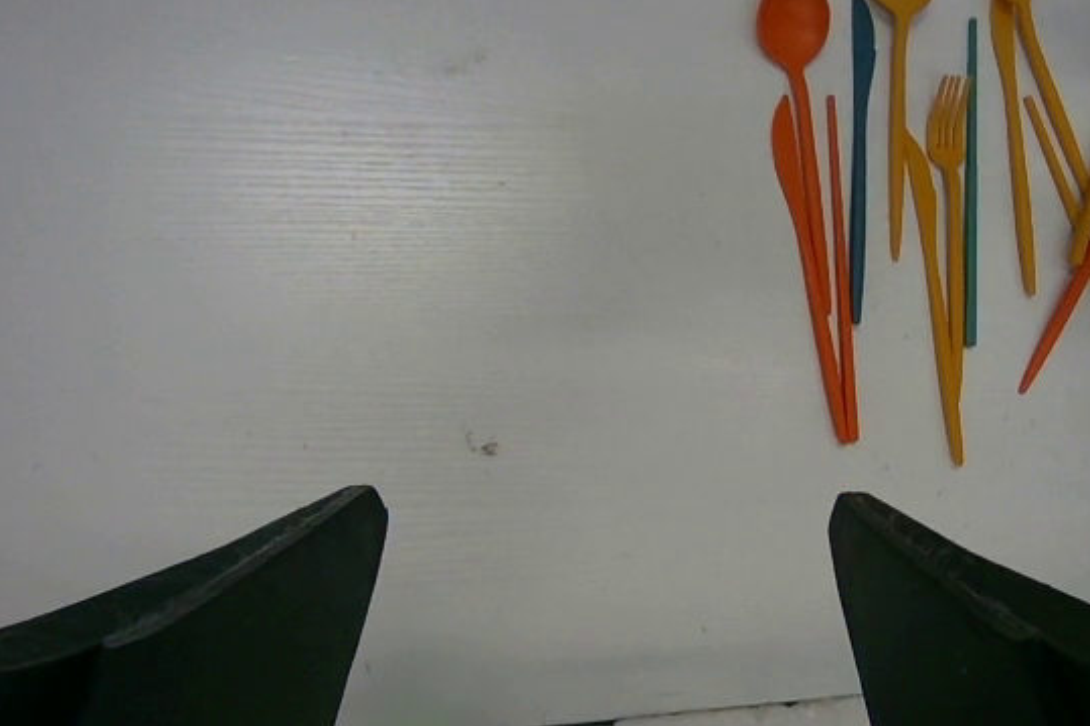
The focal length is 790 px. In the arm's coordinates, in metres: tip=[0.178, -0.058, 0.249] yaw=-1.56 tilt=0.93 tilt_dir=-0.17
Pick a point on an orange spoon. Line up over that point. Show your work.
Orange spoon: pixel (793, 19)
Spot straight below the gripper: (509, 463)
Error right in the image ≈ 0.141 m
Error up in the image ≈ 0.229 m
Image right, in the arm's axes = (cos(yaw), sin(yaw)) = (cos(-1.56), sin(-1.56)) = (0.011, -1.000)
Image up, in the arm's axes = (-sin(yaw), cos(yaw)) = (1.000, 0.011)
Move = error right * image right + error up * image up = 0.141 * (0.011, -1.000) + 0.229 * (1.000, 0.011) = (0.231, -0.138) m
Target = tip + move = (0.178, -0.058) + (0.231, -0.138) = (0.409, -0.196) m
Distance to move = sqrt(0.231^2 + (-0.138)^2) = 0.269 m
Lined up before moving (within 0.02 m)? 0.269 >= 0.02, so no
